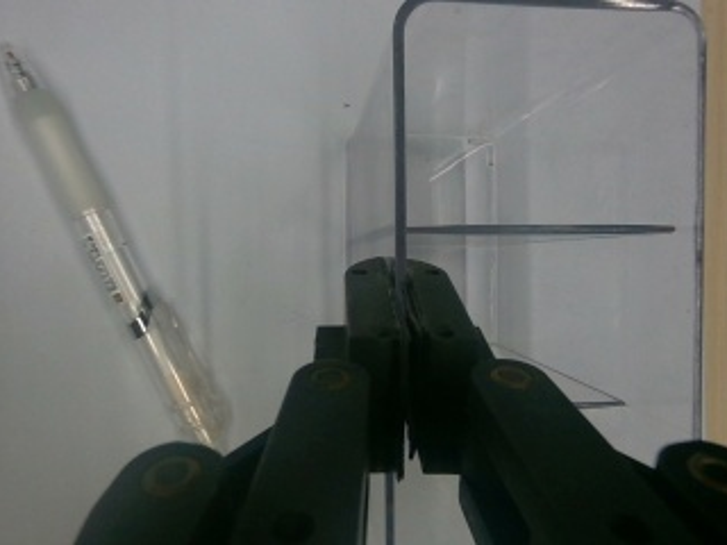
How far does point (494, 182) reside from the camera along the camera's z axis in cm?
20.9

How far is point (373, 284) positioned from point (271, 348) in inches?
3.53

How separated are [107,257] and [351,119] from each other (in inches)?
3.94

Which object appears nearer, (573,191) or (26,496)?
(26,496)

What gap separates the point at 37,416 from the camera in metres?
0.15

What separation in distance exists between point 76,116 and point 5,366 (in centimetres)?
8.3

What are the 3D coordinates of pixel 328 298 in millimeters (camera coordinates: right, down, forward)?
(-14, 10, 188)

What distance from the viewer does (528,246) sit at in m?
0.22

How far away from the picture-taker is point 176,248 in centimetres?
16.8

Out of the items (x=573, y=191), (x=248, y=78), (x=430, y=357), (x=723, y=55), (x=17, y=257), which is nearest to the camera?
(x=430, y=357)

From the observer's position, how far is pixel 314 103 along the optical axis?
0.602 feet

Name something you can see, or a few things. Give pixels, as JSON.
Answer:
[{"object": "clear plastic organizer", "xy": [550, 169]}]

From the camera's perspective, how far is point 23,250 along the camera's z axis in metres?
0.15

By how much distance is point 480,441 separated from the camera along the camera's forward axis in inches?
2.82

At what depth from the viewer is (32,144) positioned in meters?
0.15

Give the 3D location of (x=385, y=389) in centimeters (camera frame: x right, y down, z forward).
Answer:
(0.4, 1.9, 8.2)

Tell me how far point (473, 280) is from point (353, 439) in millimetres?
155

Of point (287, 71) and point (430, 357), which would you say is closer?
point (430, 357)
